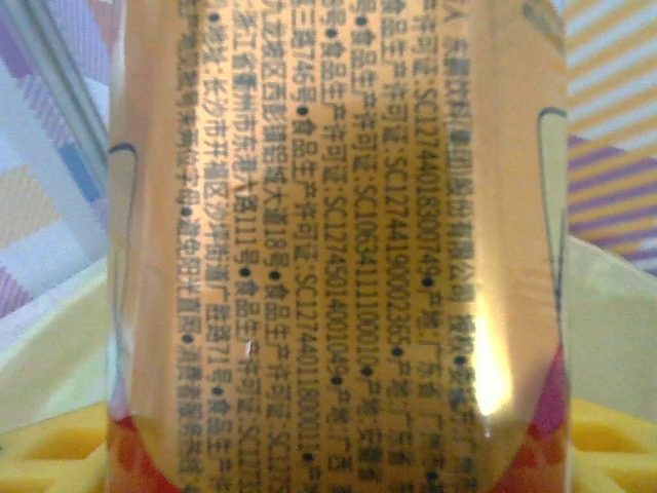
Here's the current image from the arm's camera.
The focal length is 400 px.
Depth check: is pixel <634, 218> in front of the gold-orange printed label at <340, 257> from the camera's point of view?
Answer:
no
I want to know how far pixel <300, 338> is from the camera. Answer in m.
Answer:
0.054m
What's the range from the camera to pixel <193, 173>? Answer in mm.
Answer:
56mm
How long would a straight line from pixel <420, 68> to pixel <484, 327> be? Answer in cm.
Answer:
3.6cm
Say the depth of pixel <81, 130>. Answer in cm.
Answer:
49.2cm
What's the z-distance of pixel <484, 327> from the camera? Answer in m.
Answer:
0.054m
